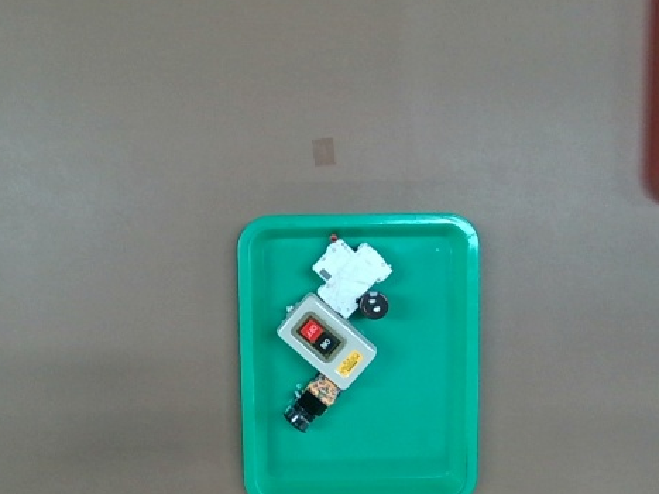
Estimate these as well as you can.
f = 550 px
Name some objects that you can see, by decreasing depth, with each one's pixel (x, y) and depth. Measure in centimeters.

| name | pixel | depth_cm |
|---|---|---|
| black cylindrical connector | [306, 407] | 60.7 |
| white plastic part | [347, 273] | 59.1 |
| black round knob | [374, 305] | 58.0 |

